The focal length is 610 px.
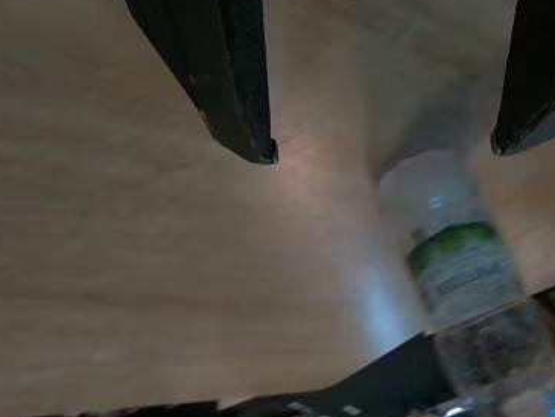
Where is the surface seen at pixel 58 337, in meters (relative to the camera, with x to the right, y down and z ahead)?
(-0.158, 0.094, 0.454)

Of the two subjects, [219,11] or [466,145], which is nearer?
[219,11]

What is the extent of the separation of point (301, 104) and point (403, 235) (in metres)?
0.123

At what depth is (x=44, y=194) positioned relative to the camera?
0.983ft

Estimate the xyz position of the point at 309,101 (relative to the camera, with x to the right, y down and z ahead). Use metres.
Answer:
(0.016, -0.050, 0.286)

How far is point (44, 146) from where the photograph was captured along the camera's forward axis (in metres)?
0.270

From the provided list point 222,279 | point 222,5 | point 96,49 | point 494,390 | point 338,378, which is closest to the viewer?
point 222,5

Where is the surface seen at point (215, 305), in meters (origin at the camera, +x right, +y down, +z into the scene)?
(-0.047, 0.076, 0.480)

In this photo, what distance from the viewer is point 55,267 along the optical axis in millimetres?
363

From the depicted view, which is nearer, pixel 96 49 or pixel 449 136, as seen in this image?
pixel 96 49

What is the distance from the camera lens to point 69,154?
278mm

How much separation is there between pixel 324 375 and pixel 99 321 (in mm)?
423

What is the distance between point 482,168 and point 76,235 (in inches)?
9.92

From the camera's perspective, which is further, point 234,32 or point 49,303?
point 49,303

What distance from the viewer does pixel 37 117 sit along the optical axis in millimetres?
253

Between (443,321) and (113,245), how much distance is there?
0.195 m

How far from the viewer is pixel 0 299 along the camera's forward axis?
1.250 feet

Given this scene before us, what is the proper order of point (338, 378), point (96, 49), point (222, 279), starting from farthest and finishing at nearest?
point (338, 378) > point (222, 279) > point (96, 49)

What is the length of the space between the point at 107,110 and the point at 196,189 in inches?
3.17

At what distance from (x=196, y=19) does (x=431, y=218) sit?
295 millimetres

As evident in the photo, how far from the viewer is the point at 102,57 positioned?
234mm

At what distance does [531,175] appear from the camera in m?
0.426

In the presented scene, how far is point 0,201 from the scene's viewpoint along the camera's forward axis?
0.296 meters
